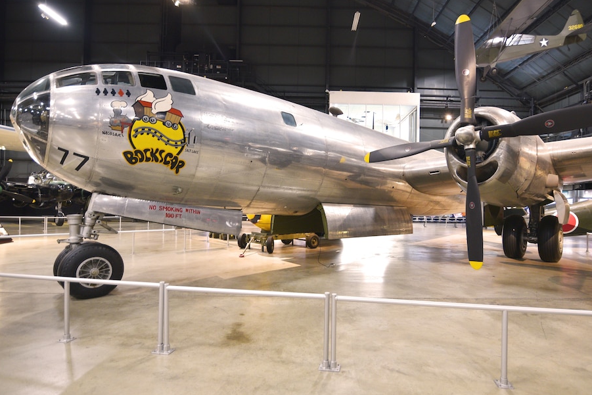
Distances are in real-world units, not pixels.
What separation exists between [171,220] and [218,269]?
2.44 meters

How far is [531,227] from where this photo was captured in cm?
923

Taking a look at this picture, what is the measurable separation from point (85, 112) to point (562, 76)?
27.3 metres

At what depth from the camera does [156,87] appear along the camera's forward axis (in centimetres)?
551

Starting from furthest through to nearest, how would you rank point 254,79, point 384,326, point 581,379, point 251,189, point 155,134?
point 254,79
point 251,189
point 155,134
point 384,326
point 581,379

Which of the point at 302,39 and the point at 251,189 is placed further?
the point at 302,39

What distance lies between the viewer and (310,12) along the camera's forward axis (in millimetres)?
26523

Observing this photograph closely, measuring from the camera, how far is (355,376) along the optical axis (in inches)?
116

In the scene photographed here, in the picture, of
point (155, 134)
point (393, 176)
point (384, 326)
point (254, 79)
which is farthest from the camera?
point (254, 79)

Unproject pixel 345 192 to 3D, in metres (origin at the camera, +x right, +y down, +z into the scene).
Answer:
(1.27, -0.13, 8.07)

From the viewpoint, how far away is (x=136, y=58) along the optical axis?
27.4m

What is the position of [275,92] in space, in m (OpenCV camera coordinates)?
(-1.57, -8.60, 26.86)

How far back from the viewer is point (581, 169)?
7.31 metres

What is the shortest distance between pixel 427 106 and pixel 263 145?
2402 cm

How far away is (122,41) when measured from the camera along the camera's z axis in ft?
90.3

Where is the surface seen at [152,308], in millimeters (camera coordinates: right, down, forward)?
(-2114, 1656, 5027)

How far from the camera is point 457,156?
6893mm

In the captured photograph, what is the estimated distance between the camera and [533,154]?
695cm

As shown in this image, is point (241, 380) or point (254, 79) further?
point (254, 79)

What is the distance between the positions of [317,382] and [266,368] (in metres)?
0.55

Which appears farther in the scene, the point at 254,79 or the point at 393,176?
the point at 254,79

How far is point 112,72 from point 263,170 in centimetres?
288

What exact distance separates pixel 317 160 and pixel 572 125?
4702mm
